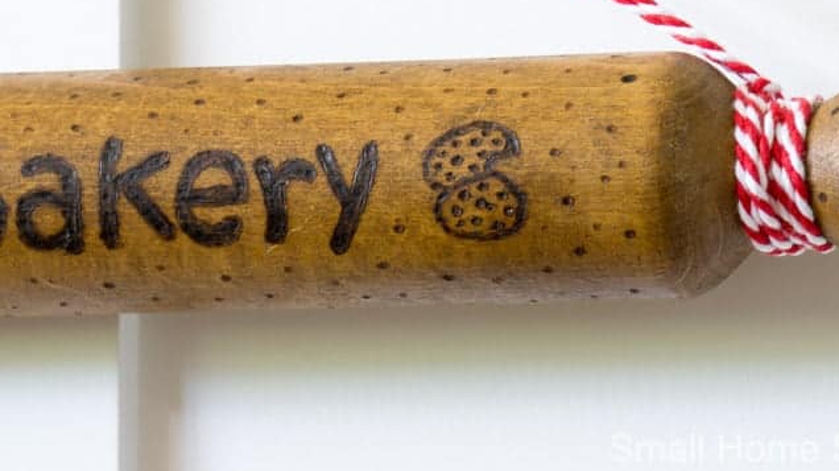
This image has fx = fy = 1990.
- depth of the surface at <83, 333>: 16.9 inches.
- camera-to-twine knot distance: 14.7 inches.
- distance from the twine knot at pixel <775, 170> to the surface at <748, 94>: 0.7 inches.
- the surface at <508, 366> z-depth: 16.7 inches.
